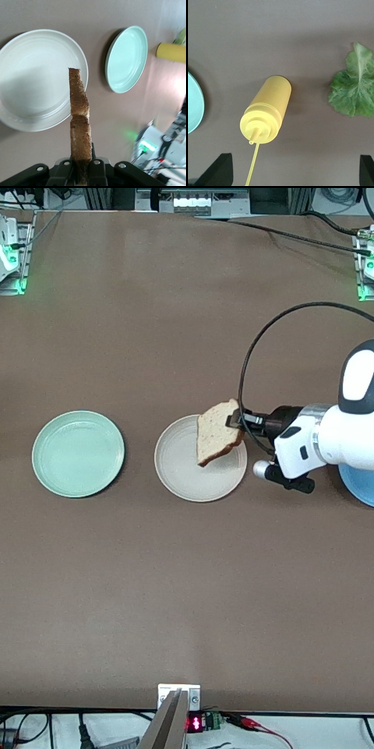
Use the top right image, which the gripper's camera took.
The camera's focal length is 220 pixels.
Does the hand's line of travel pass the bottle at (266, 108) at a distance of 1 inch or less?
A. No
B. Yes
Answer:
A.
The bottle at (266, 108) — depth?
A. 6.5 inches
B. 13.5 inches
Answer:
B.
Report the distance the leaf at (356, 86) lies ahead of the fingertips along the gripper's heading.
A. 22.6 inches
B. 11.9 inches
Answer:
B.
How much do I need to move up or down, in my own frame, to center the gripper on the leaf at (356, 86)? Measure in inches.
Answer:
up: 0.6 inches
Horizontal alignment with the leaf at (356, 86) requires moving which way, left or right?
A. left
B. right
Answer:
B.
